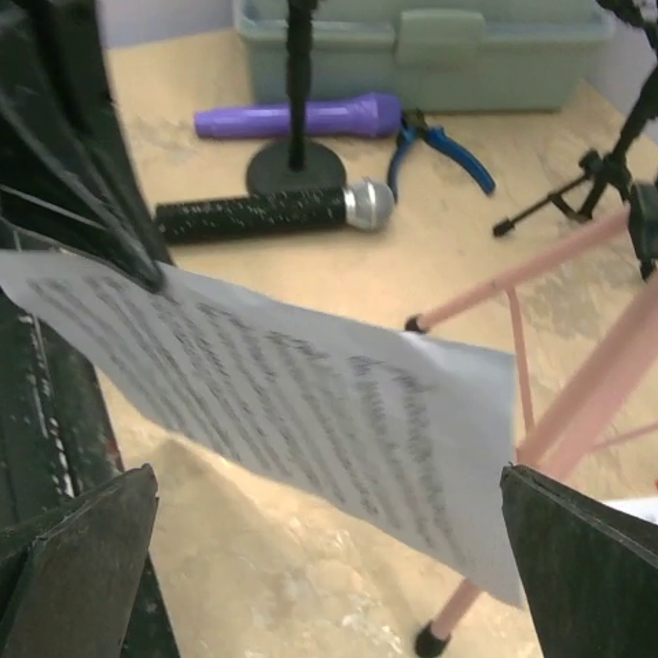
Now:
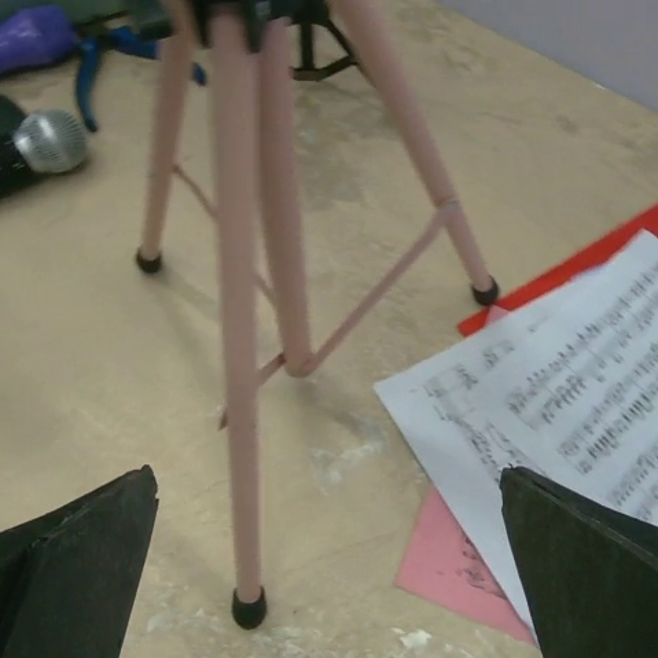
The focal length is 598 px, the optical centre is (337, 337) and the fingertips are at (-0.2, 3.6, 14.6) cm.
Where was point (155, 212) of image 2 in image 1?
[458, 306]
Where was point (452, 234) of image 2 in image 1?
out of view
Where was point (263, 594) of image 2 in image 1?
[448, 637]
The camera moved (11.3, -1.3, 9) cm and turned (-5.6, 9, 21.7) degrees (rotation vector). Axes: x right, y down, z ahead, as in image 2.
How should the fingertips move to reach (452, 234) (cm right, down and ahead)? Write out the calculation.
Match in image 1: out of view, so can't triangulate
Estimated depth ~ 34.4 cm
Right of the camera = (x - centre x) * depth / focal length = (452 - 337) * 34.4 / 598 = 6.6 cm
Down from the camera = (y - centre y) * depth / focal length = (234 - 337) * 34.4 / 598 = -5.9 cm
Offset = (right, down, depth) - fingertips = (6.6, -5.9, 34.4) - (-0.2, 3.6, 14.6) = (6.8, -9.5, 19.8) cm
Would closing now pinch that exact spot? no
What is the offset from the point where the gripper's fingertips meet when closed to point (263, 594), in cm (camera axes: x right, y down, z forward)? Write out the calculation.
Match in image 1: (448, 637)
Lens distortion: small
With the camera's turn undone = (448, 637) rotated by (5.6, -9, -21.7) degrees = (438, 521)
Parallax in x = 438 - 263 = 175 px
Pixels from centre = 438 - 337 = 101 px
Depth = (focal length * move right - pixels from centre * move ahead) / parallax = (598 * 11.3 - 101 * 9) / 175 = (6757.4 - 909) / 175 = 5848.4 / 175 = 33.4 cm
Right of the camera = (x - centre x) * depth / focal length = (263 - 337) * 33.4 / 598 = -4.1 cm
Down from the camera = (y - centre y) * depth / focal length = (594 - 337) * 33.4 / 598 = 14.4 cm
Offset = (right, down, depth) - fingertips = (-4.1, 14.4, 33.4) - (-0.2, 3.6, 14.6) = (-3.9, 10.8, 18.8) cm
Would closing now pinch that exact spot? no
